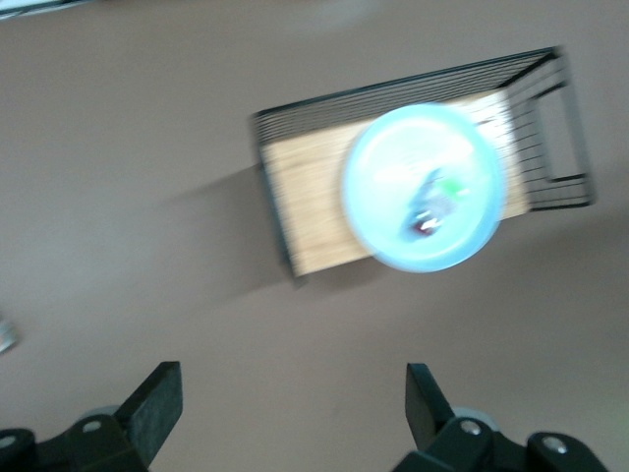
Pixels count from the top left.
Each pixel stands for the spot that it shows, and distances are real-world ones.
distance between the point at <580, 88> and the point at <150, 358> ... 81 cm
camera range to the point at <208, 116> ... 56 cm
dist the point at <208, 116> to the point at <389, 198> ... 30 cm
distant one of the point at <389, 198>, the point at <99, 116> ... the point at <99, 116>
